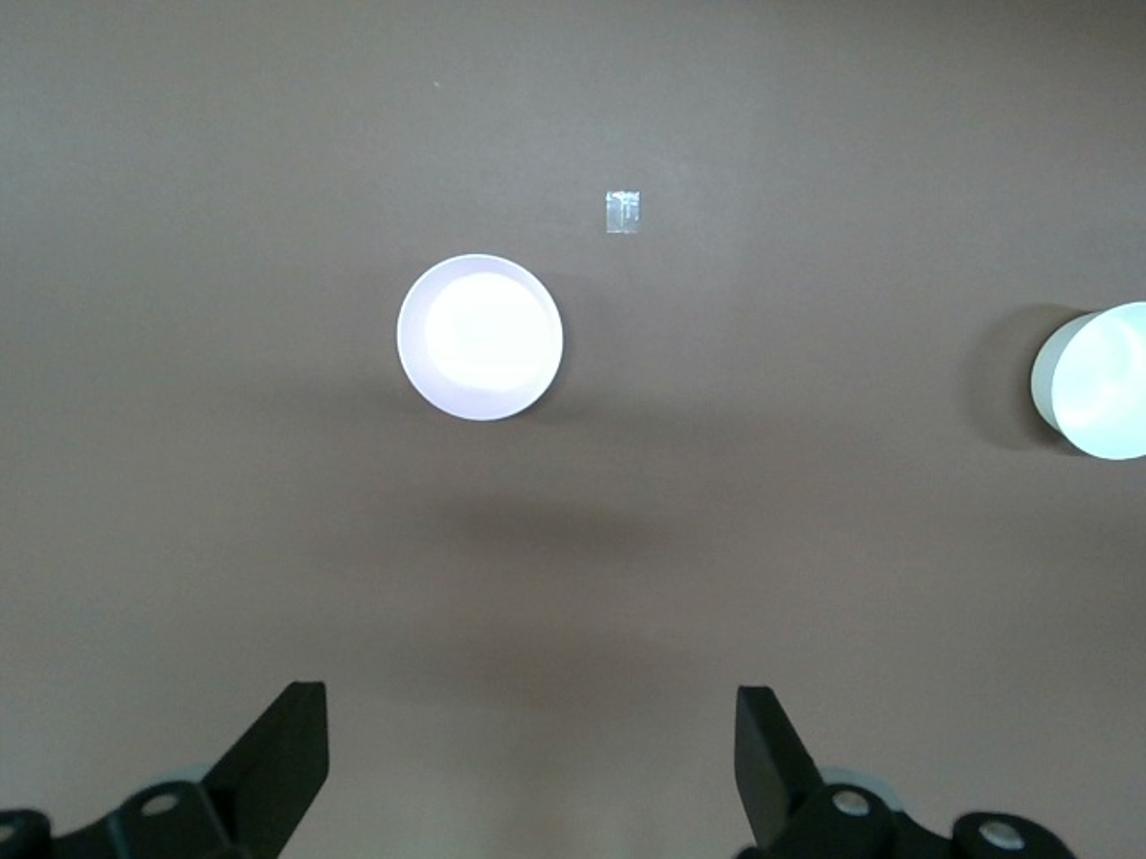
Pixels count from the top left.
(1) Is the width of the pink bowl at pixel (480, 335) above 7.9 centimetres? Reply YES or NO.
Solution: YES
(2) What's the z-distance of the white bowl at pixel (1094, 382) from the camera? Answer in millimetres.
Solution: 526 millimetres
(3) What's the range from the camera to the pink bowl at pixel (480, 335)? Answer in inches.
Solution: 21.0 inches
